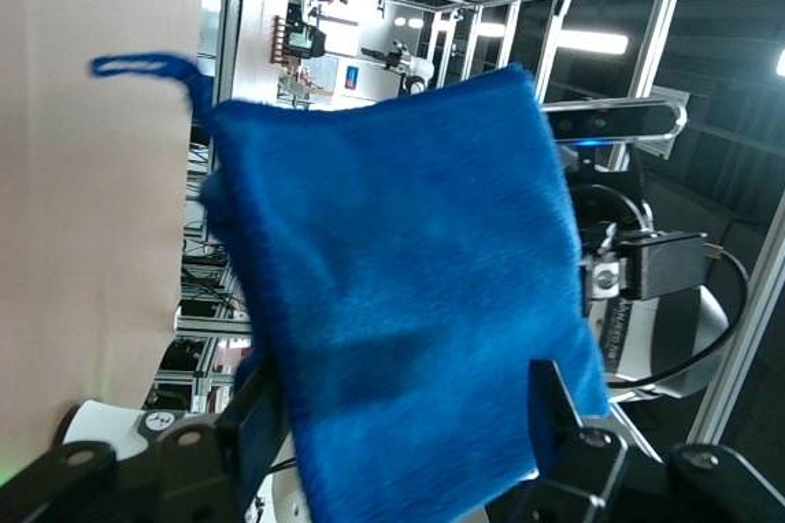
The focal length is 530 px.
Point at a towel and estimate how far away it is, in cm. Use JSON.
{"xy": [397, 289], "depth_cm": 15.7}
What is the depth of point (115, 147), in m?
0.779
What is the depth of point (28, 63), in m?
0.520
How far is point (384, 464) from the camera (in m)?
0.147
